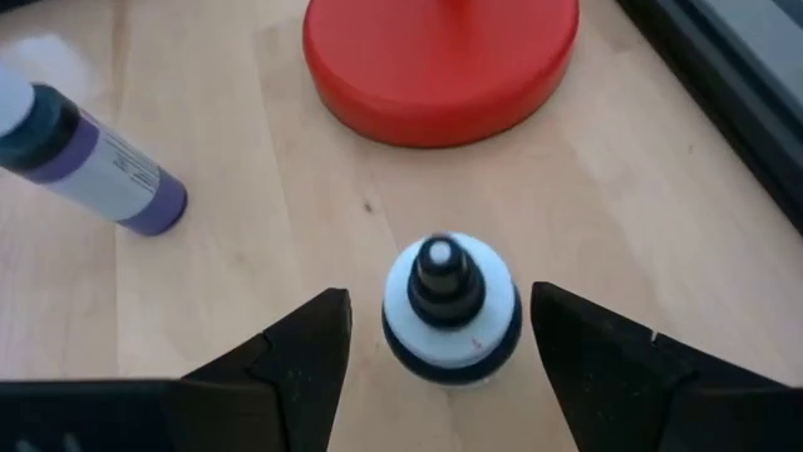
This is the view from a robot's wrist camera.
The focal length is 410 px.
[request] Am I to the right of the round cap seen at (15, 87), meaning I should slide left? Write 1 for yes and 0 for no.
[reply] 1
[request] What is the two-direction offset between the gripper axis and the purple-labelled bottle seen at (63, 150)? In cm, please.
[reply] 14.4 left, 2.9 up
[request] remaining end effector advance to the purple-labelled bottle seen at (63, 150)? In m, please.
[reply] 0.061
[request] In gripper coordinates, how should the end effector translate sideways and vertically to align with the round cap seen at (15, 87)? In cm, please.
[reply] 15.1 left, 5.2 up
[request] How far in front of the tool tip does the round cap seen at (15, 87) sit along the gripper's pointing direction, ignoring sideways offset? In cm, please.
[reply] 5.8
